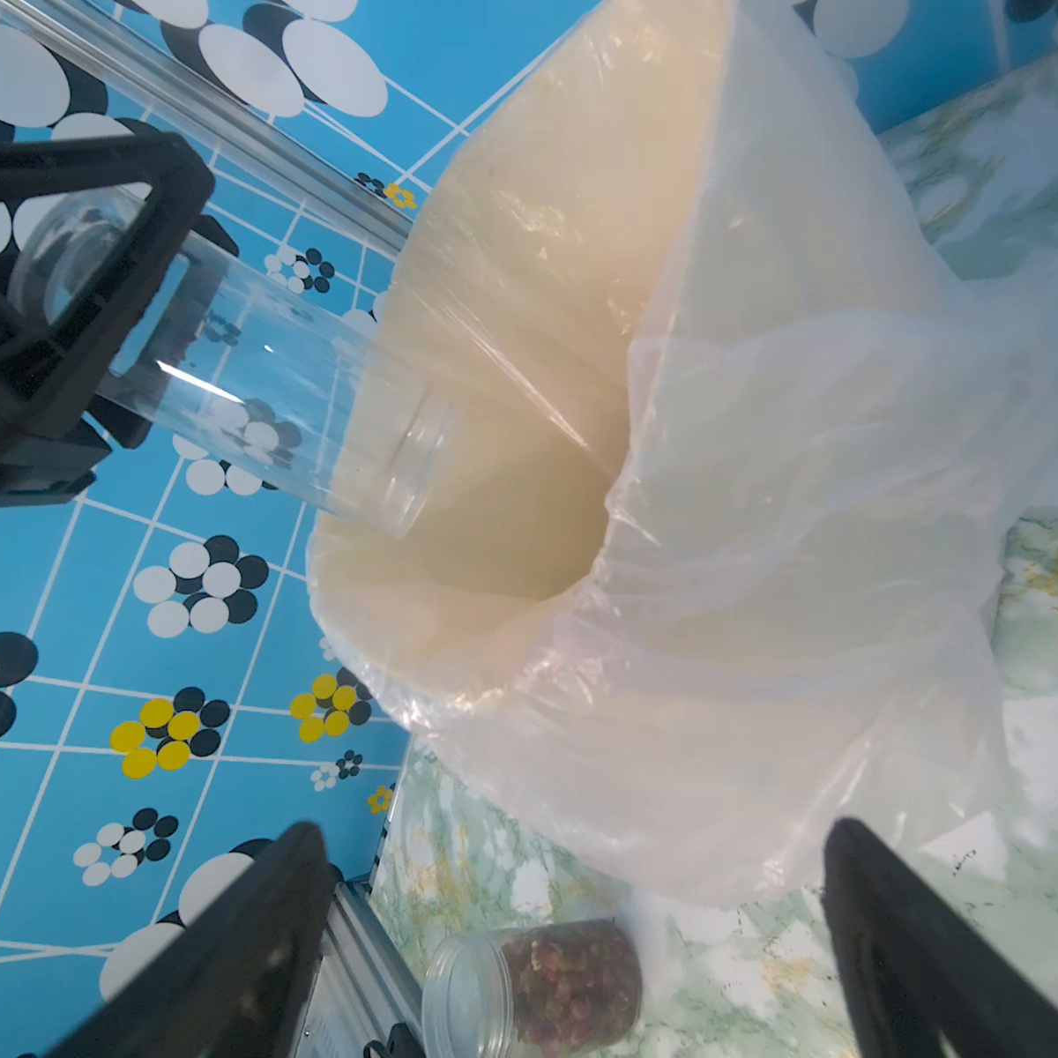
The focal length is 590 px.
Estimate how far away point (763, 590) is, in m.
0.109
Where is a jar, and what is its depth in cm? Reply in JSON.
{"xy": [528, 994], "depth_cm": 33.0}
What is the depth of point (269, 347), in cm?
18.7
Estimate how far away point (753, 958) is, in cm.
32.5
